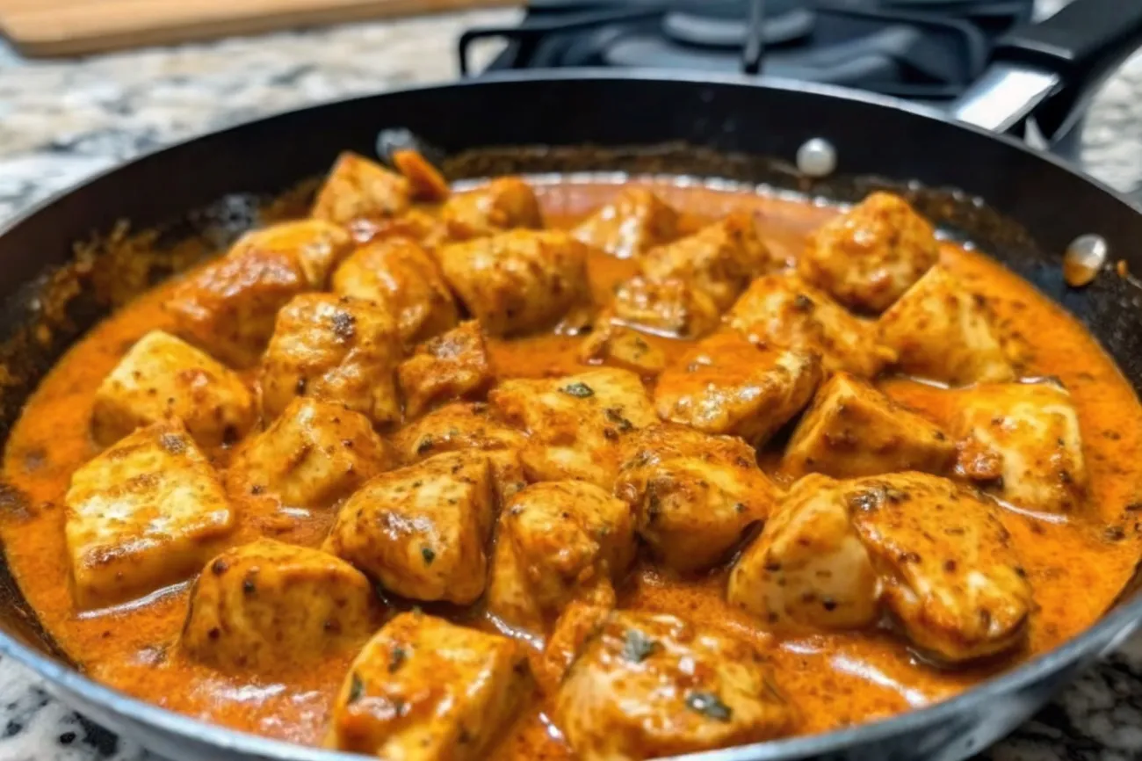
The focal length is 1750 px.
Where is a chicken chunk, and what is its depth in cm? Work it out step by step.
Position in the image: (275, 608)
Edges: (186, 617), (373, 599)
Span in pixels = √((373 − 186)² + (617 − 599)²) = 188 px
Actual span ≈ 4.0 cm
Distance from the camera = focal length × actual span / span in pixels = 1750 × 4.0 / 188 = 37.2 cm
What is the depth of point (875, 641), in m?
0.38
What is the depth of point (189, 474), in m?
0.42
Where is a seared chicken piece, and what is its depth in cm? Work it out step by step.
Position in the image: (941, 564)
Edges: (875, 478), (1008, 649)
Span in pixels = √((1008 − 875)² + (649 − 478)²) = 217 px
Actual span ≈ 4.6 cm
Distance from the camera = focal length × actual span / span in pixels = 1750 × 4.6 / 217 = 37.1 cm
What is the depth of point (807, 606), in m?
0.38
